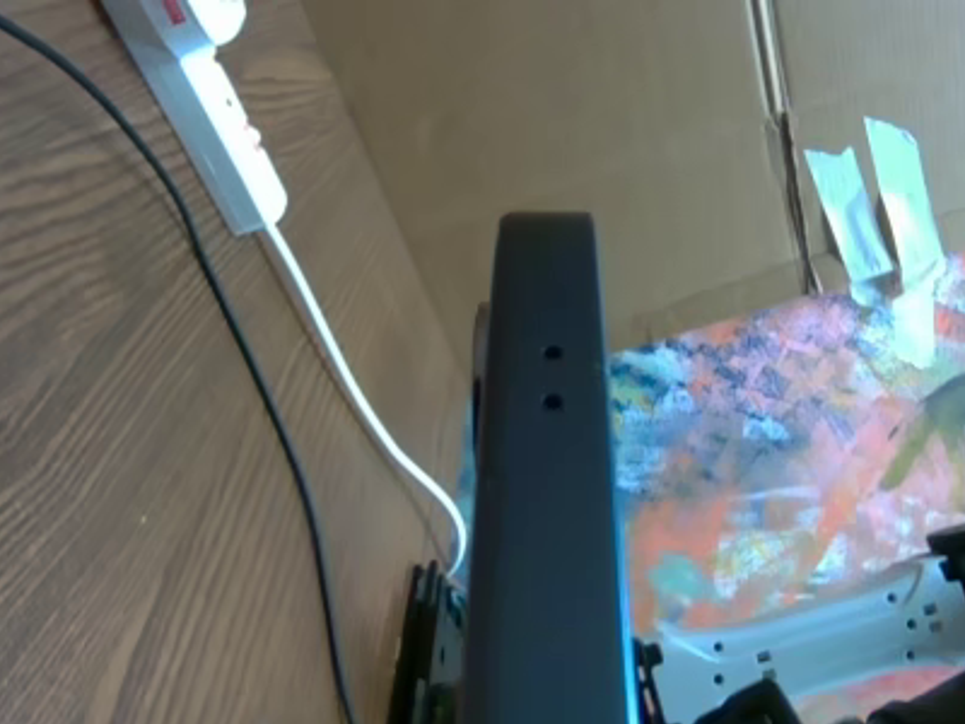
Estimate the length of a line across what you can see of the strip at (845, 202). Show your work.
Physical span ≈ 15.8 cm
Endpoints: (829, 155), (872, 276)
Apparent span = √((872 − 829)² + (276 − 155)²) = 128 px
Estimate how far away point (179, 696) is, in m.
0.321
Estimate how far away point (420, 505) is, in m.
0.690
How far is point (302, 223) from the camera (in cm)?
61.1
